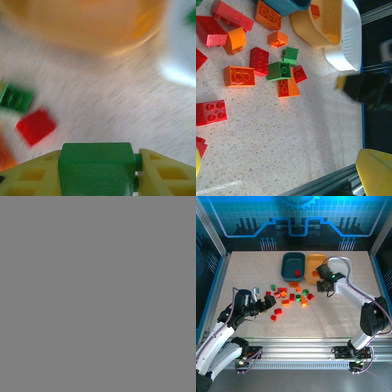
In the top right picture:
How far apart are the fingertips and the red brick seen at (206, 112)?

approx 0.164 m

